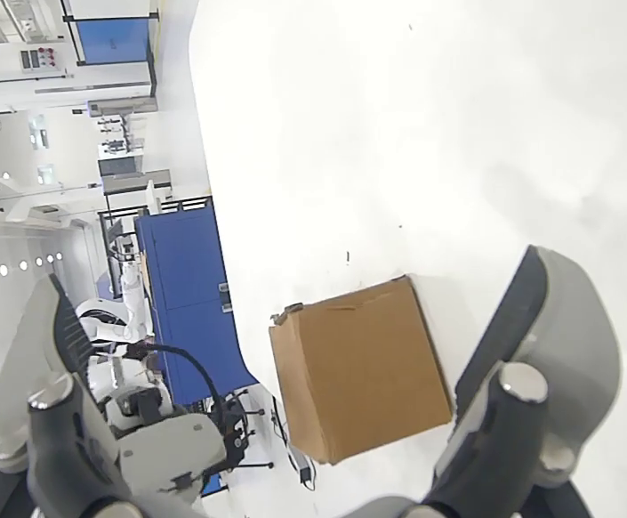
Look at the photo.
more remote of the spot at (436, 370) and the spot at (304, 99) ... the spot at (304, 99)
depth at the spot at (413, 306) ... 26.1 centimeters
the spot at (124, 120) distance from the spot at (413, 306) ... 658.9 centimeters
